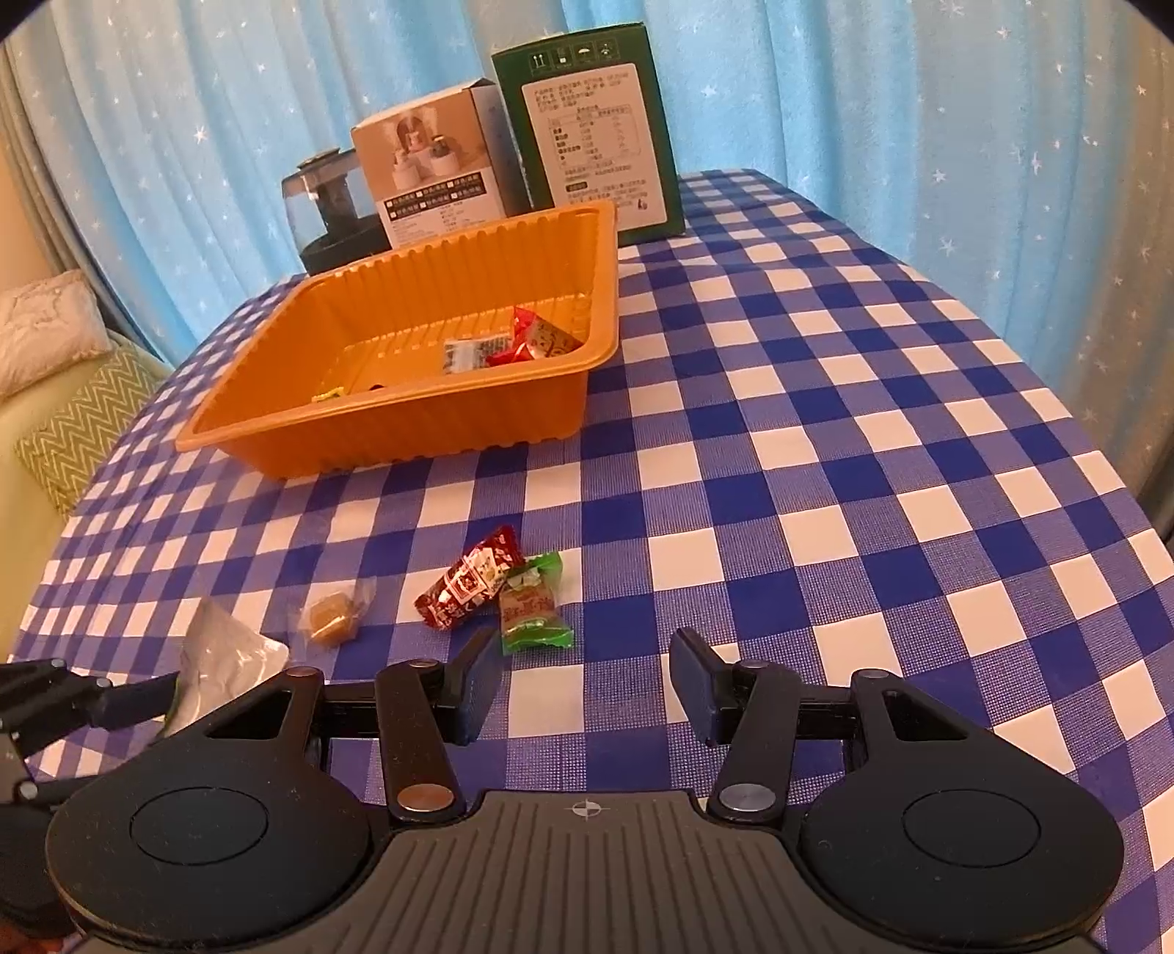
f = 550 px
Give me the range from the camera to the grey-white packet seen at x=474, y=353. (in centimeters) 32.4 cm
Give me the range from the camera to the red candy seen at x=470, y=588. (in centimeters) 21.4 cm
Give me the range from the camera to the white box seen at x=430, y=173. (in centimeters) 46.5 cm
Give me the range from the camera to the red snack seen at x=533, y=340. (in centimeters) 29.6 cm
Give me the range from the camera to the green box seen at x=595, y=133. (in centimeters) 37.9 cm
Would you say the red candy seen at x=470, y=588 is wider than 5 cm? No
